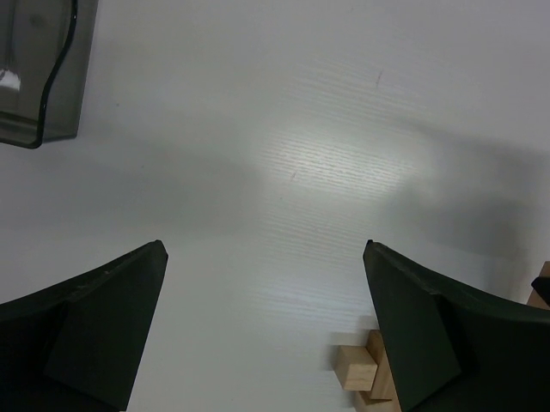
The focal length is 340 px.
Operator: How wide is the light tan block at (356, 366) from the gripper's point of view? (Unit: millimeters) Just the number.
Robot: 42
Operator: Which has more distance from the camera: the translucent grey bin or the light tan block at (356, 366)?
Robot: light tan block
